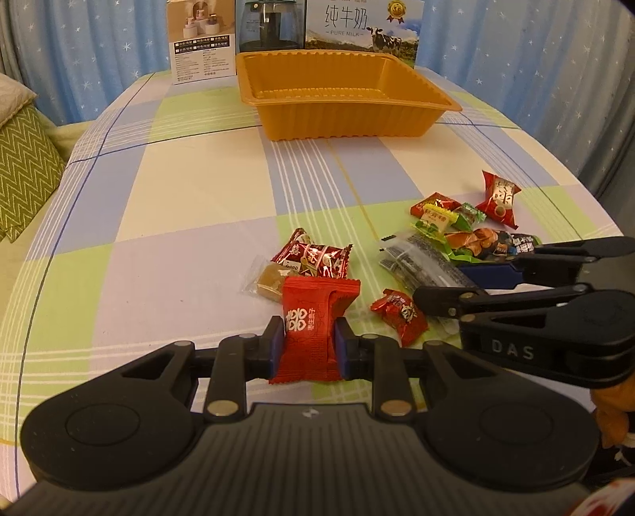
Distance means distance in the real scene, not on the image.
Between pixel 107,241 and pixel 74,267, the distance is 40 mm.
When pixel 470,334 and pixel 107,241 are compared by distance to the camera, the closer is pixel 470,334.
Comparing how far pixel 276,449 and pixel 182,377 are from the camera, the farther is pixel 182,377.
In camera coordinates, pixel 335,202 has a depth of 265 mm.
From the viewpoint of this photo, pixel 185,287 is 197 mm away.
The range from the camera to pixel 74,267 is 198 mm.
